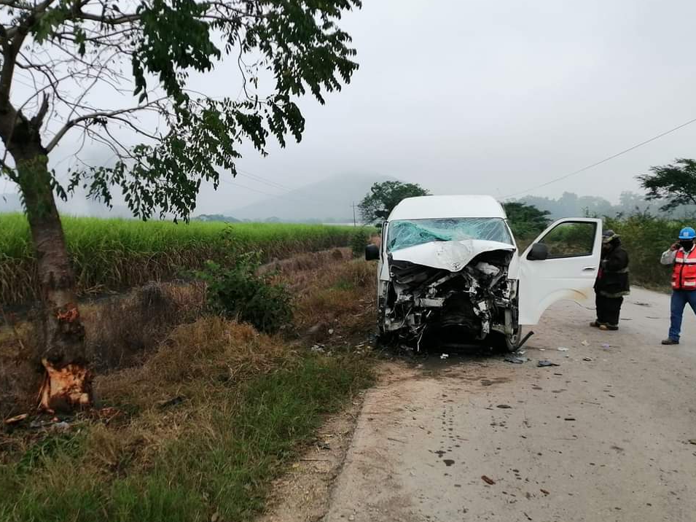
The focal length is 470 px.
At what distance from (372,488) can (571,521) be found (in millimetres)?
1158

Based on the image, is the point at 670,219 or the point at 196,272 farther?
the point at 670,219

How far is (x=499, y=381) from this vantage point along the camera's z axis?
17.4 ft

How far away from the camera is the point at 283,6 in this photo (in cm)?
338

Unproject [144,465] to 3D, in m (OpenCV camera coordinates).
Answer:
(-1.32, 1.32, 3.06)

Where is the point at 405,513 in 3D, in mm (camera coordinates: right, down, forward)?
(337, 1485, 2813)

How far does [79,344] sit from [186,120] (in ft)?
6.59

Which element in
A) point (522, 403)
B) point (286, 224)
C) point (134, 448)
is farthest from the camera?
point (286, 224)

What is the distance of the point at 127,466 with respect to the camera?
3.09 m

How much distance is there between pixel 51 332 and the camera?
369cm

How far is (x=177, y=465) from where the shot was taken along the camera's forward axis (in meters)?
3.01

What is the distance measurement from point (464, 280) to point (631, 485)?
3053 mm

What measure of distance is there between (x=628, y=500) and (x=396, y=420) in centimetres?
179

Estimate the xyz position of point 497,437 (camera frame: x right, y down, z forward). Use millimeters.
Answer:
(1195, 1417, 3844)

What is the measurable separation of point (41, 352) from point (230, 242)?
394 cm

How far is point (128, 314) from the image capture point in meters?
6.98

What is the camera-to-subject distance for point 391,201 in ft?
151

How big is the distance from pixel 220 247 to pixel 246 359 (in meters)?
9.50

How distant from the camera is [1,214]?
10.7 m

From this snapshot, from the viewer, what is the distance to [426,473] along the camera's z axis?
329 centimetres

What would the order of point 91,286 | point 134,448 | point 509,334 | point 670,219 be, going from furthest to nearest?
point 670,219
point 91,286
point 509,334
point 134,448

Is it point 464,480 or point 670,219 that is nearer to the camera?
point 464,480

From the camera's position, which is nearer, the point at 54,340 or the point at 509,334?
the point at 54,340
